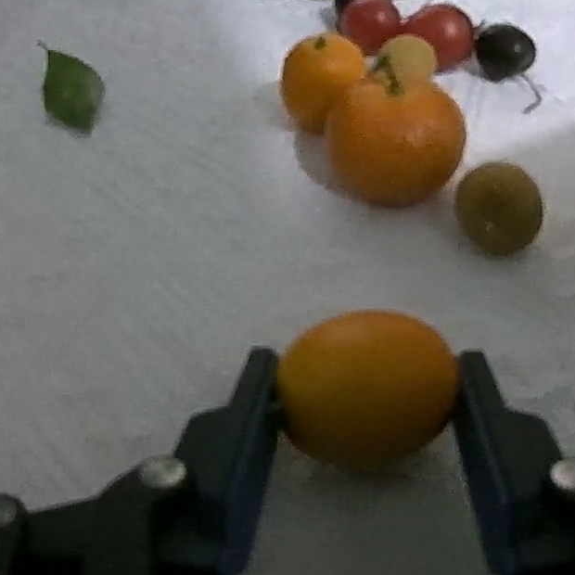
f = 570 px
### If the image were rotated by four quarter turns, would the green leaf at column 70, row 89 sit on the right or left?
left

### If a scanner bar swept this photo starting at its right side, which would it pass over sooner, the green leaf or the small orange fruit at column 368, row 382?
the small orange fruit

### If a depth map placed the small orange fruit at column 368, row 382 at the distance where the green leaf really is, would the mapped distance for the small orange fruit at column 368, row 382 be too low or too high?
too high

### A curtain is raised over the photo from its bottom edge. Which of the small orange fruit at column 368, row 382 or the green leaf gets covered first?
the small orange fruit

